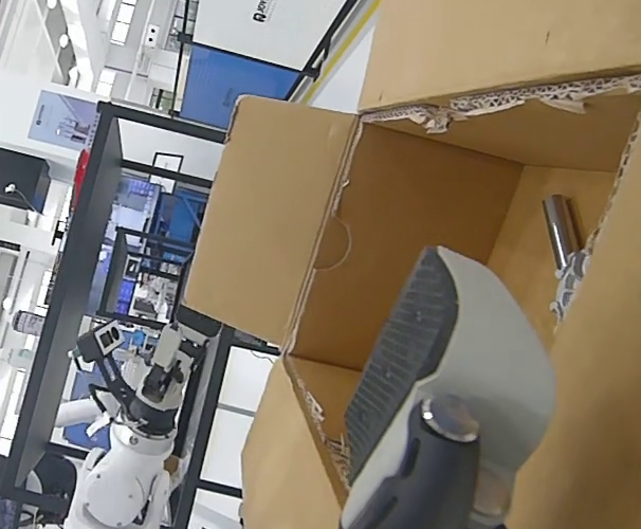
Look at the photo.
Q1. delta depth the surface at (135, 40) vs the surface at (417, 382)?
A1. 557.1 centimetres

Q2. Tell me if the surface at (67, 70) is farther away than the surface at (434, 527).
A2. yes

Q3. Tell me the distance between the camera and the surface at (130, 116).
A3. 96.4 centimetres

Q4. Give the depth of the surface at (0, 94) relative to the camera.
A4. 301.8 centimetres

